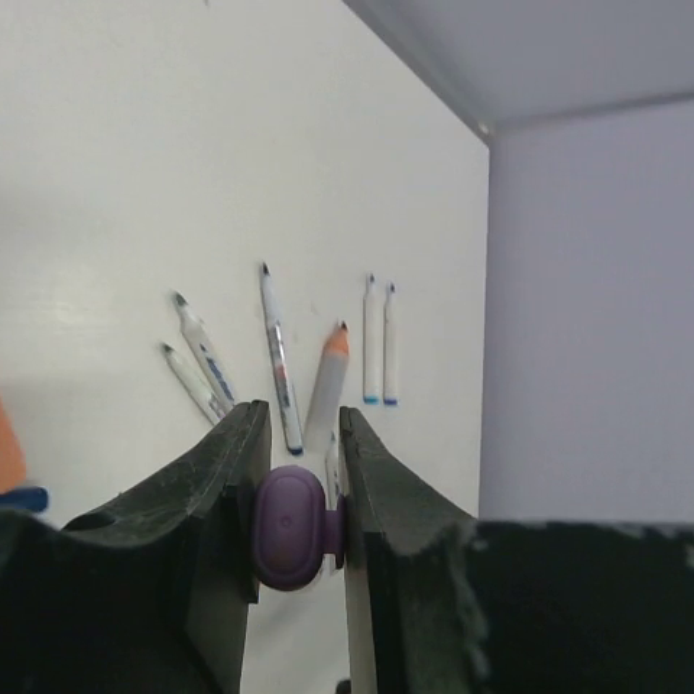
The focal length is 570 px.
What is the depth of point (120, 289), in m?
0.271
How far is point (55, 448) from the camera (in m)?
0.245
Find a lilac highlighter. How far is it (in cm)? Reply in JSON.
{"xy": [294, 531], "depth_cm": 11.0}
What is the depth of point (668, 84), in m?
0.671
